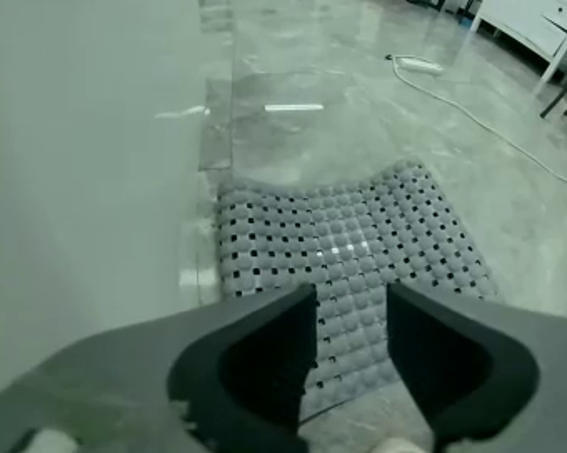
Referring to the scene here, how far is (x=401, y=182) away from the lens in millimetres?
439

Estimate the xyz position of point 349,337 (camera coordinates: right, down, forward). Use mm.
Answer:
(87, 161, 353)

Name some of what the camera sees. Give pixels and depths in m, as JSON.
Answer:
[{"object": "bath mat", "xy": [347, 225], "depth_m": 0.441}]

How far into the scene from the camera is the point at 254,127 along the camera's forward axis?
0.565m

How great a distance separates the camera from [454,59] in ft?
2.985

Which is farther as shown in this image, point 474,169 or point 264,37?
point 264,37

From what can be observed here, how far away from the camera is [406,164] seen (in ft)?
1.459

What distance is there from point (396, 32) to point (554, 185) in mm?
1177

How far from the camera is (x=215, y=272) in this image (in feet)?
1.334

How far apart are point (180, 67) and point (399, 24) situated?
5.180 ft

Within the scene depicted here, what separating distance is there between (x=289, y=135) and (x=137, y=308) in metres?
0.466

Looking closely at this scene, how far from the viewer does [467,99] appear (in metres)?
0.697

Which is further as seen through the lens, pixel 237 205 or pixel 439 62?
pixel 439 62

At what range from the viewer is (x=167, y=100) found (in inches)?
12.41

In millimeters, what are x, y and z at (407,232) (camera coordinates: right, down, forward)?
(212, 18, 406)

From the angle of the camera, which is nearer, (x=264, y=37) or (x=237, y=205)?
(x=237, y=205)

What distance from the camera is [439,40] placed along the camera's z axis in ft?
3.439

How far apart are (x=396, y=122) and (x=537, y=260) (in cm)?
50.6
